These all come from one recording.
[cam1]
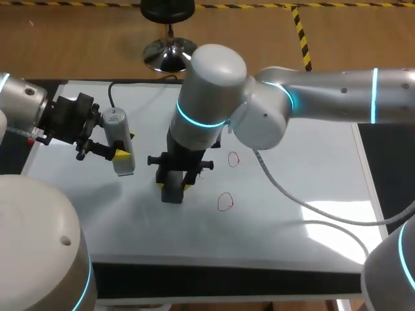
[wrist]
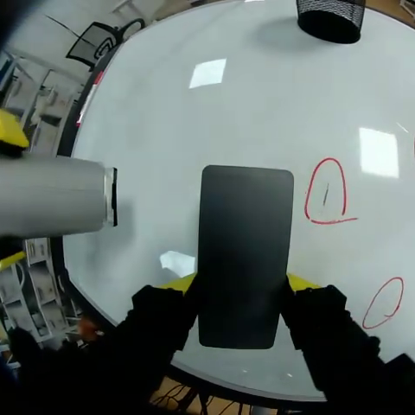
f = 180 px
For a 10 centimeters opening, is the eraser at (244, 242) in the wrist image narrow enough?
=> yes
